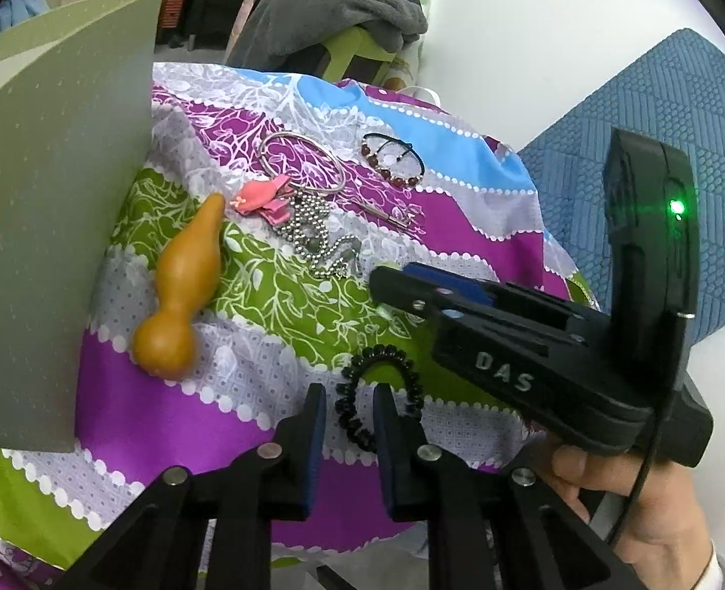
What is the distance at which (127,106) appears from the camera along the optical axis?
8.9cm

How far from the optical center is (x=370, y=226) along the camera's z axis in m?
0.207

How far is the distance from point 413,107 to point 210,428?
1.137 ft

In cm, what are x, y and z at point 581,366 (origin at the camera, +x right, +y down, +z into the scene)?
(6.9, 2.1, 7.8)

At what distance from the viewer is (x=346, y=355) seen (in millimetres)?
145

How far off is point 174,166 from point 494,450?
0.258m

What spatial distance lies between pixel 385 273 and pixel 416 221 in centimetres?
9.6

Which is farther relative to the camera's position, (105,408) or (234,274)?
(234,274)

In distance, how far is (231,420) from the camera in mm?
108

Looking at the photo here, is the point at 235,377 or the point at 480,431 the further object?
the point at 480,431

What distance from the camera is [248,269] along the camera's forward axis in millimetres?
134

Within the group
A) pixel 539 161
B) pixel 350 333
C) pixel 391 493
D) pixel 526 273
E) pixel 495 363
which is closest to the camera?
pixel 391 493

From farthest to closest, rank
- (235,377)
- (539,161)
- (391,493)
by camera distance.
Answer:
(539,161) → (235,377) → (391,493)

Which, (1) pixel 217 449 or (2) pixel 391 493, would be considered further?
(1) pixel 217 449

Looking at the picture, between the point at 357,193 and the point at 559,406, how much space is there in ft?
0.608

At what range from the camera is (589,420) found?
2.58 inches

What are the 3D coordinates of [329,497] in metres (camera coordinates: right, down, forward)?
(-0.013, 0.084, 0.110)

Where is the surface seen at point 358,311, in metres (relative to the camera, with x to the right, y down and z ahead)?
(-0.002, 0.009, 0.164)

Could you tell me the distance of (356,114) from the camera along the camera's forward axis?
0.243 meters

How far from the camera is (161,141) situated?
14.0 cm

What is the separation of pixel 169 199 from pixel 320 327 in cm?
10.6

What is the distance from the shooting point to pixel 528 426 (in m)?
0.190

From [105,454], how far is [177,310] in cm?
6.6
